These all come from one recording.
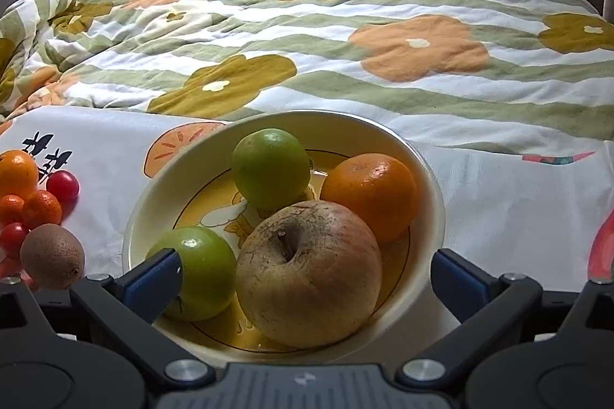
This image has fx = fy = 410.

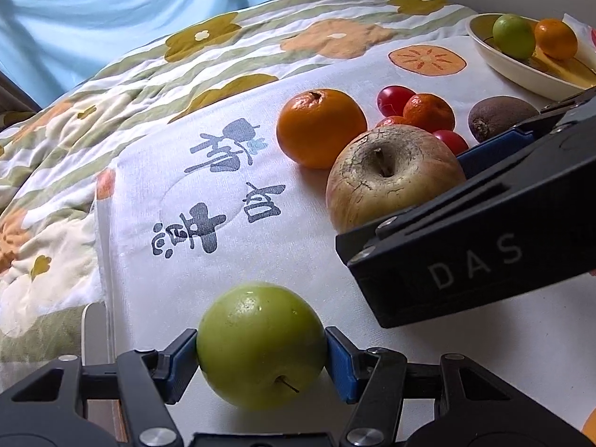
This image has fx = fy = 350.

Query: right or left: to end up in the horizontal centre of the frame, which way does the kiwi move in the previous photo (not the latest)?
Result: right
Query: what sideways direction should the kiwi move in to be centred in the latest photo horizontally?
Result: left
